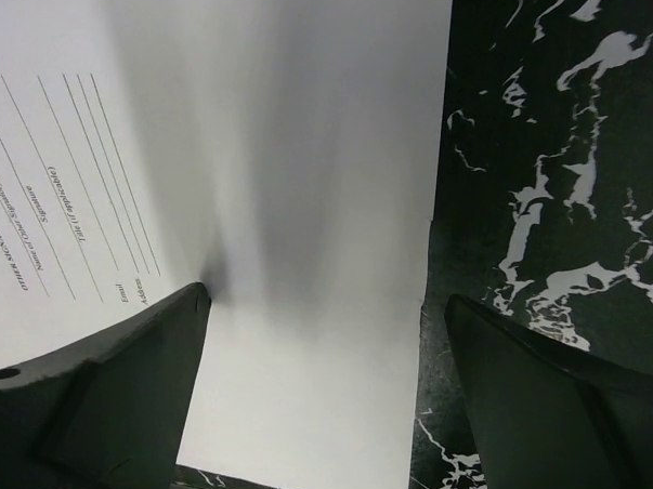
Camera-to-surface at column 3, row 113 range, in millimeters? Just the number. 162
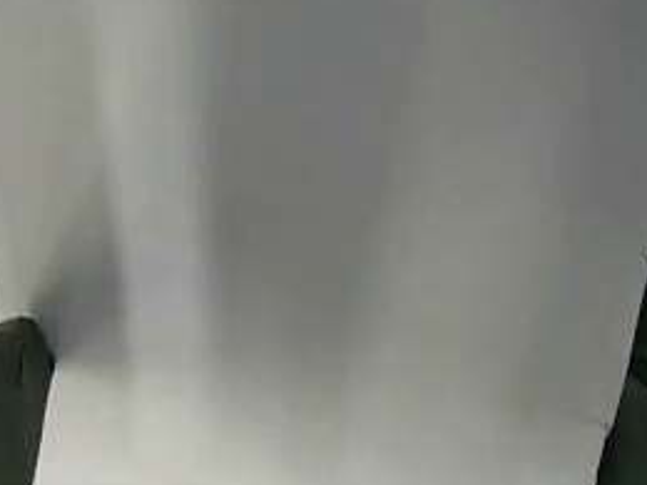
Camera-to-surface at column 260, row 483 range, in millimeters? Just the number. 162
